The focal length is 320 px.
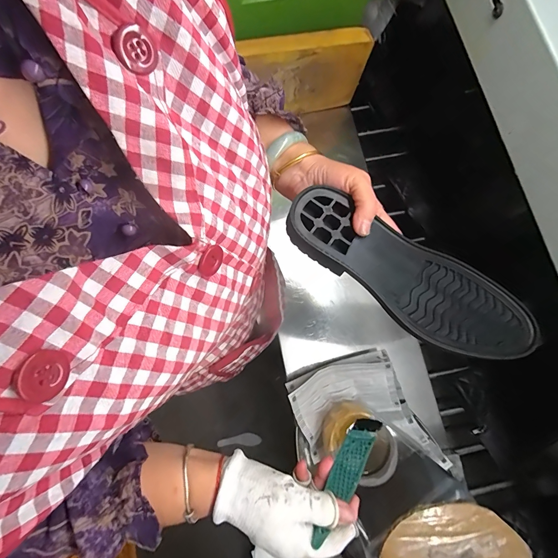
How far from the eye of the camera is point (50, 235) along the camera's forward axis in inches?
6.70

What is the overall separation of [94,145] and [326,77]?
0.529m

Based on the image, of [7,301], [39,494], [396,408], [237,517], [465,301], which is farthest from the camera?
[396,408]

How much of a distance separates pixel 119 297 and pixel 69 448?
0.078 meters

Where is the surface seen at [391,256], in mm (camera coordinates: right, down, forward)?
(108, -23, 307)

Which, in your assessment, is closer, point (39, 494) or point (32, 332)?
point (32, 332)

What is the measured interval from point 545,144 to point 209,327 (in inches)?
13.93

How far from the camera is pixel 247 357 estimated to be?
46.0 centimetres

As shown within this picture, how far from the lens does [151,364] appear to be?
19.1 cm

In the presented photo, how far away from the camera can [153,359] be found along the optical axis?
19.2cm

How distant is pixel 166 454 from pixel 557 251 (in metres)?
0.427

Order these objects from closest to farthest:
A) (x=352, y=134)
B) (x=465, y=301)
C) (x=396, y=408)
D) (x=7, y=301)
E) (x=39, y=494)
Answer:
(x=7, y=301), (x=39, y=494), (x=465, y=301), (x=396, y=408), (x=352, y=134)

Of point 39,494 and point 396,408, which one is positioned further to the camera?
point 396,408

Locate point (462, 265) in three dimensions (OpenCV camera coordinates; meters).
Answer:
(0.183, -0.014, 0.322)

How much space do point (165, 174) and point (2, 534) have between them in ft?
0.644

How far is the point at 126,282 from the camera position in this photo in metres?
0.180

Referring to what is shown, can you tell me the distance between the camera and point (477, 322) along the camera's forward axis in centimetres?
31.0

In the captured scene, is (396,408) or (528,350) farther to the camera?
(396,408)

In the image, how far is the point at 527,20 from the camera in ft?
0.986

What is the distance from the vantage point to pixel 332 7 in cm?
51.2

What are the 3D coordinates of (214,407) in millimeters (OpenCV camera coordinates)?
(-226, 444, 1105)

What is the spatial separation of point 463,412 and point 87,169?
66.6cm

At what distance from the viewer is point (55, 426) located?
0.150 meters
